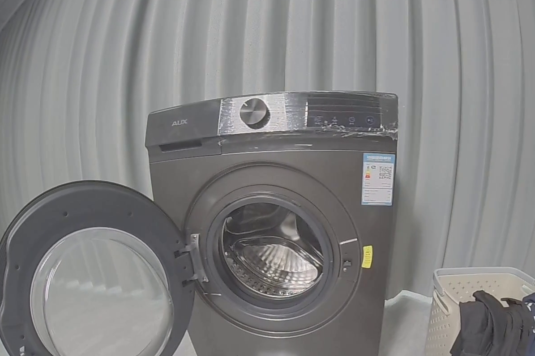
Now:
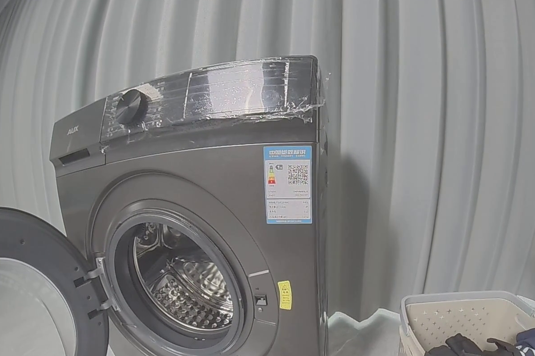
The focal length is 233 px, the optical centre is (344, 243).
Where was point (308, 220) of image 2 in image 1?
[389, 203]
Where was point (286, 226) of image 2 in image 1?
[375, 207]
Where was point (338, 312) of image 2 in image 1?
hidden
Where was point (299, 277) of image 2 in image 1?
[379, 243]
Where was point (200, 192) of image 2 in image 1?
[311, 181]
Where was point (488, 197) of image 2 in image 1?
[495, 194]
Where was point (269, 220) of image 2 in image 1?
[363, 202]
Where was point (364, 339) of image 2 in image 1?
[394, 315]
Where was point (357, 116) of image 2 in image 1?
hidden
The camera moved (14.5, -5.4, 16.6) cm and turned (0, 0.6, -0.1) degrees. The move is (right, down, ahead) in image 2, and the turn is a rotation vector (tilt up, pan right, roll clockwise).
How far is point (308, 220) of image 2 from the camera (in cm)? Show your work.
Match in image 1: (389, 203)
Lens distortion: small
Corrected for the turn = (389, 203) rotated by (0, -0.6, 0.1) degrees = (387, 203)
Parallax in x = 387 - 308 = 79 px
Pixels from centre = 387 - 344 = 43 px
Depth = (focal length × move right - pixels from centre × move ahead) / parallax = (233 × 14.5 - 43 × 16.6) / 79 = (3378.5 - 713.8) / 79 = 2664.7 / 79 = 33.7 cm
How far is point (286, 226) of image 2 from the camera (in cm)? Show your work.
Match in image 1: (375, 207)
Lens distortion: small
Corrected for the turn = (375, 207) rotated by (0, -0.6, 0.1) degrees = (373, 207)
Parallax in x = 373 - 286 = 87 px
Pixels from centre = 373 - 344 = 29 px
Depth = (focal length × move right - pixels from centre × move ahead) / parallax = (233 × 14.5 - 29 × 16.6) / 87 = (3378.5 - 481.4) / 87 = 2897.1 / 87 = 33.3 cm
